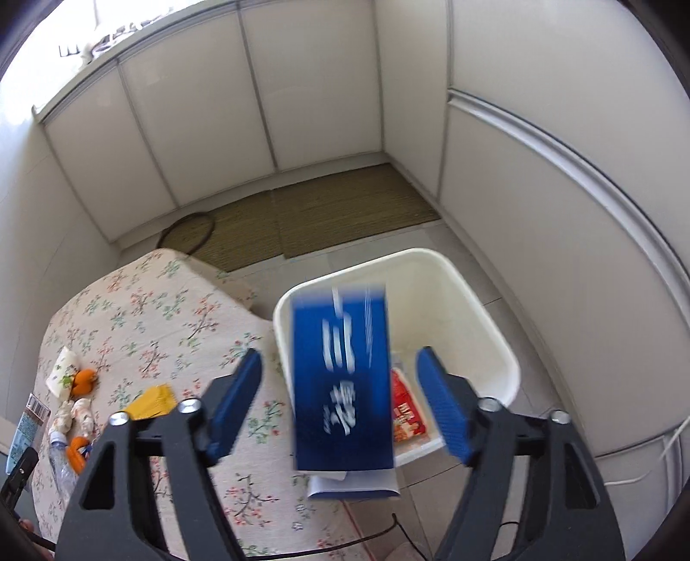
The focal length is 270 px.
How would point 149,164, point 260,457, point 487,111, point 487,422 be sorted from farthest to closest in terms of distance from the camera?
point 149,164 → point 487,111 → point 260,457 → point 487,422

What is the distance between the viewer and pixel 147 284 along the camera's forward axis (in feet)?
1.163

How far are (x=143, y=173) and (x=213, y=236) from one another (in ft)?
1.202

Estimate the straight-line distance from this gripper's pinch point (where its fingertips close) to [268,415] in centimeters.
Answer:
14.9

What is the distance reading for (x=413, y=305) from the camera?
38.5 centimetres

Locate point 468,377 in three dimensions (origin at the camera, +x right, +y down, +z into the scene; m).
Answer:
(0.177, 0.127, 0.322)

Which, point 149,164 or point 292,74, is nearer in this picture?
point 292,74

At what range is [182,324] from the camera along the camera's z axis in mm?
306

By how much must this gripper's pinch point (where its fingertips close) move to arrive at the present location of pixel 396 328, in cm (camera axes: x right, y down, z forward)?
(9.0, 3.3, 28.9)

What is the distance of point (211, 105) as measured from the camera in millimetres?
612

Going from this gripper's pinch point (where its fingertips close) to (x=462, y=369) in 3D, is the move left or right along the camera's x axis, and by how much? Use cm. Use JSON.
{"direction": "right", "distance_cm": 17.1}

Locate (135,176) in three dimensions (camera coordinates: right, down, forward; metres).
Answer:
(-0.720, -0.383, 0.678)

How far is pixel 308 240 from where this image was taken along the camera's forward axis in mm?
760

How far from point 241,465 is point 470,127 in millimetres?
643

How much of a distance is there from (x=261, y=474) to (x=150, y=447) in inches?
7.07

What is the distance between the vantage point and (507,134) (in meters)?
0.337

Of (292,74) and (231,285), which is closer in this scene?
(231,285)

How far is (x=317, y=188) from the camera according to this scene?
3.021 feet

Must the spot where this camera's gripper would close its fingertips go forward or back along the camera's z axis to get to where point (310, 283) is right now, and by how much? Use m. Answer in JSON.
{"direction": "forward", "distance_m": 0.185}

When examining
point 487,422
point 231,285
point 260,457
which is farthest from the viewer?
point 231,285

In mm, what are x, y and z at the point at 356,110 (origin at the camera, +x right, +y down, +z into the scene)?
(58, -592, 766)

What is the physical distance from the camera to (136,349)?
0.930 ft

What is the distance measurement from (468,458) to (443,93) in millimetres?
644

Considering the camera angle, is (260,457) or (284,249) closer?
(260,457)

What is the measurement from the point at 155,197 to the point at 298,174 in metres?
0.555

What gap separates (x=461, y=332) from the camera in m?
0.316

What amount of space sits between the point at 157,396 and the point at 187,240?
0.755 m
